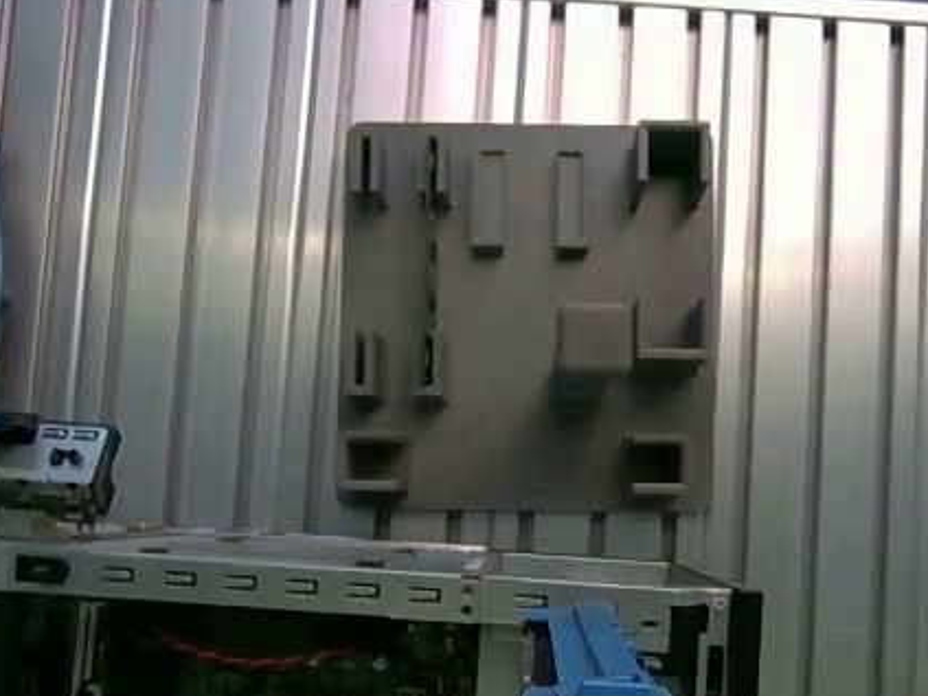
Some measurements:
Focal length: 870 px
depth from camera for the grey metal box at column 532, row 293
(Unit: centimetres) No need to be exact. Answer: 48 cm
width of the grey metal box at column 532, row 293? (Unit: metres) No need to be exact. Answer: 0.20 m
